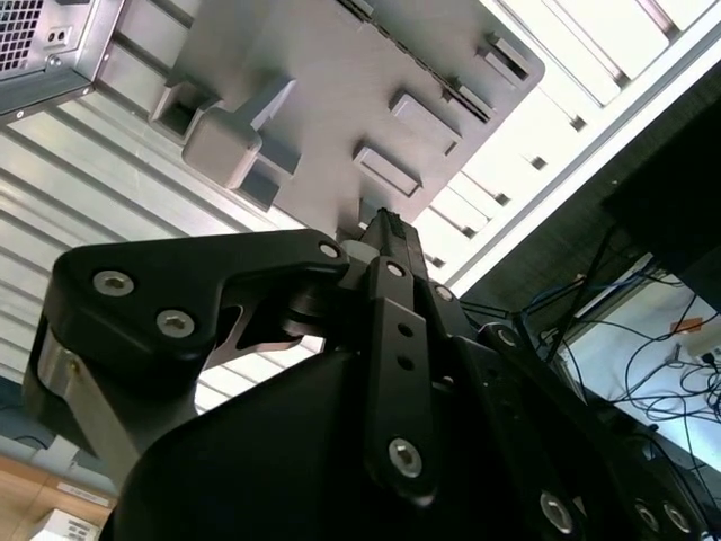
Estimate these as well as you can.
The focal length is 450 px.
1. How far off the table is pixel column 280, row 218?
0.0 cm
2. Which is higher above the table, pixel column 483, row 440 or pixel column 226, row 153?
Pixel column 483, row 440
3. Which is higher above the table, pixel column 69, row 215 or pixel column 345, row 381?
Pixel column 345, row 381
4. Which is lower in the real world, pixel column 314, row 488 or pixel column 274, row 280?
Pixel column 274, row 280
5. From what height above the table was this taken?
34.0 cm
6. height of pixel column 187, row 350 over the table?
28.8 cm
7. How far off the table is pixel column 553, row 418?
27.9 cm
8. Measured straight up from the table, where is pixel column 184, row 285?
27.3 cm
